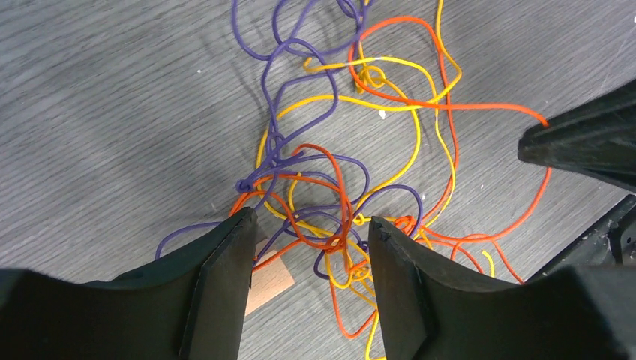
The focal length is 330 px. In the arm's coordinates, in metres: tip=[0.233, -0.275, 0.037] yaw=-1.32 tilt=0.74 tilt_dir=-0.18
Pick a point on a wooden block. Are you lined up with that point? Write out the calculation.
Wooden block: at (272, 280)
Where the gripper would land if lowered straight down: (294, 206)
Error right in the image ≈ -0.016 m
Error up in the image ≈ -0.034 m
Image right, in the arm's axes = (cos(yaw), sin(yaw)) = (cos(-1.32), sin(-1.32)) = (0.248, -0.969)
Image up, in the arm's axes = (-sin(yaw), cos(yaw)) = (0.969, 0.248)
Move = error right × image right + error up × image up = -0.016 × (0.248, -0.969) + (-0.034) × (0.969, 0.248) = (-0.037, 0.007) m
Target = tip + move = (0.233, -0.275) + (-0.037, 0.007) = (0.196, -0.268) m
Length of the move = √((-0.037)² + 0.007²) = 0.038 m
Lined up (within 0.02 m)? 0.038 ≥ 0.02, so no
